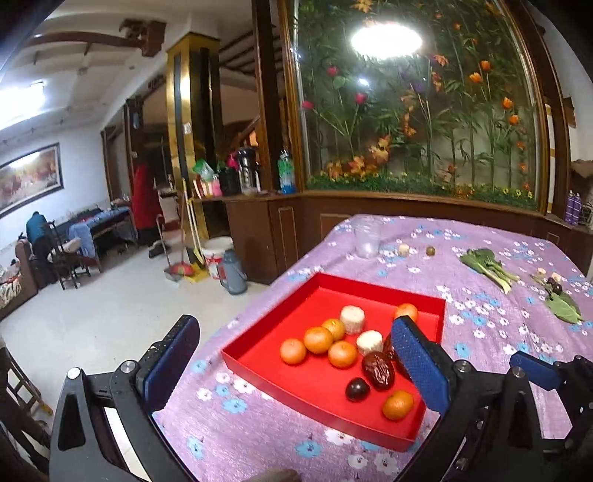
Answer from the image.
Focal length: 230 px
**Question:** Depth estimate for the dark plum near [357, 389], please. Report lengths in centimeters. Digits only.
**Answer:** 19.2

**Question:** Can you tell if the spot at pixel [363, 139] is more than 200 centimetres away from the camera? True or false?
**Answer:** false

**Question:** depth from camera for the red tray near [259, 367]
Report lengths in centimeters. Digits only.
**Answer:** 25.6

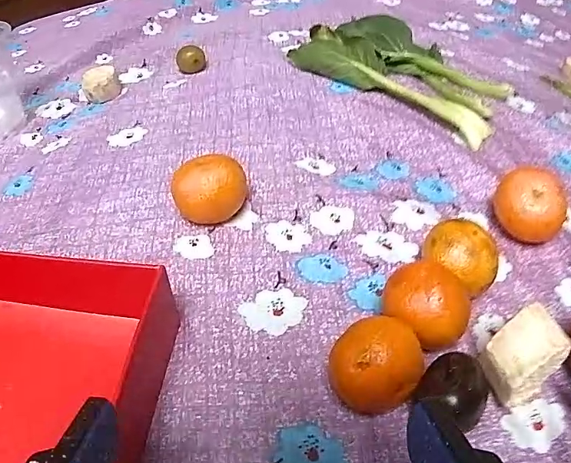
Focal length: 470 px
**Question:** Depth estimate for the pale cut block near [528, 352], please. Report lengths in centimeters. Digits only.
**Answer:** 13.9

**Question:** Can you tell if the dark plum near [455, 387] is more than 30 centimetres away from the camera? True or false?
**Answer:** false

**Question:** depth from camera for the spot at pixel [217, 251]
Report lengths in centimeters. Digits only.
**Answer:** 21.4

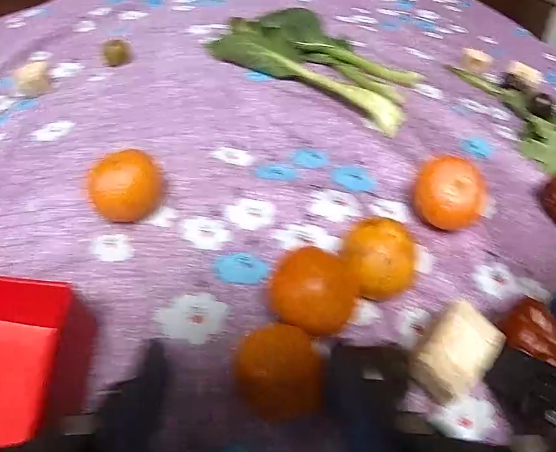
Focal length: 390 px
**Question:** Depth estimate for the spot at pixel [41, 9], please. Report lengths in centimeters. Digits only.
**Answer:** 40.8

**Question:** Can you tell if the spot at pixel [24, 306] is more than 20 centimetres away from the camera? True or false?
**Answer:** false

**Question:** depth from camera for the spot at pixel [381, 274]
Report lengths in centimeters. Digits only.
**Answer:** 14.1

